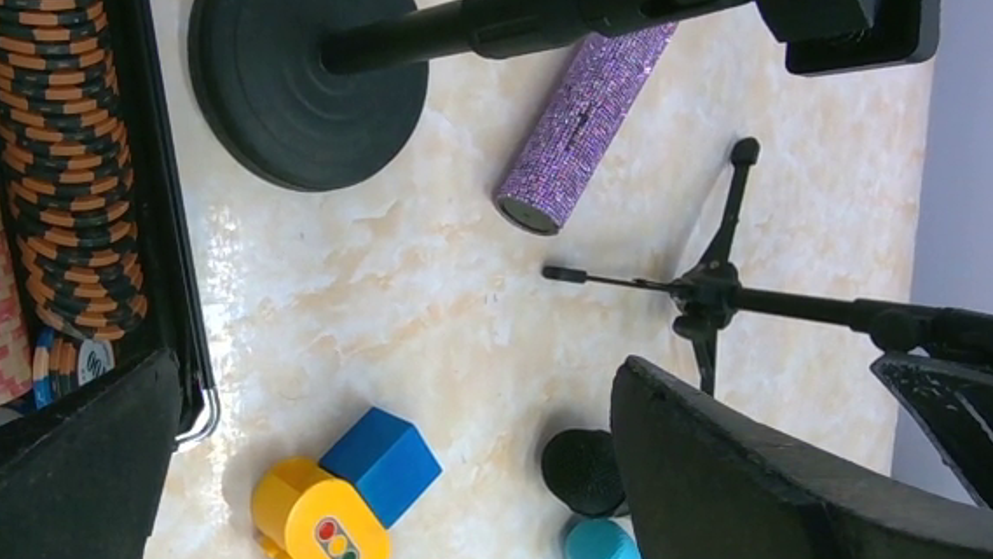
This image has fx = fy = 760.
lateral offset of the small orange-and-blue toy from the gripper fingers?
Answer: Estimate: 2.4 centimeters left.
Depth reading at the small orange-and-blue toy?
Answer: The depth is 31.7 centimeters.
